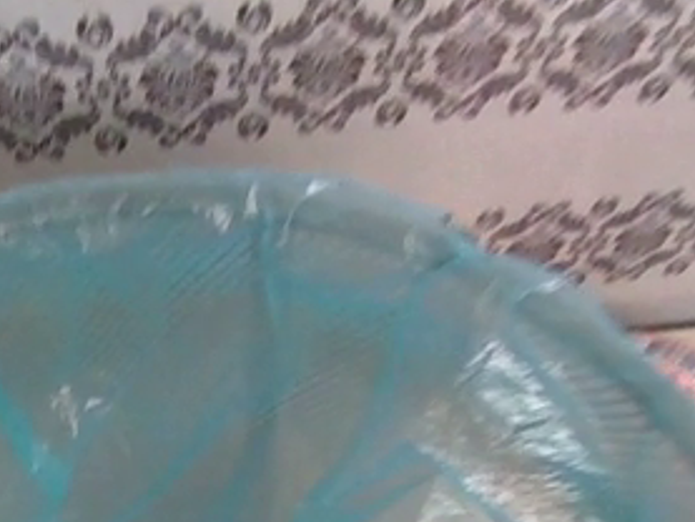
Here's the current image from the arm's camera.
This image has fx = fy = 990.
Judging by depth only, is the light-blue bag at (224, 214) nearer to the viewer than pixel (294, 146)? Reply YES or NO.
YES

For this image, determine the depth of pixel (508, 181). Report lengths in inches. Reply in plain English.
The distance from the camera to pixel (508, 181) is 18.9 in.

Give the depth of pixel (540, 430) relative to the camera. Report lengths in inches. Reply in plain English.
Along the camera's viewing axis, pixel (540, 430) is 8.6 in out.

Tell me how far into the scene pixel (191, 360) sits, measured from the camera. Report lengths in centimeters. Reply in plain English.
From the lens, pixel (191, 360) is about 25.7 cm away.

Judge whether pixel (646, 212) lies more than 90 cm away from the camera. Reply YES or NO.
NO

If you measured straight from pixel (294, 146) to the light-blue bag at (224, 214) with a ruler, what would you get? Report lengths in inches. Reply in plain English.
The light-blue bag at (224, 214) lies at a distance from pixel (294, 146) of about 7.4 in.

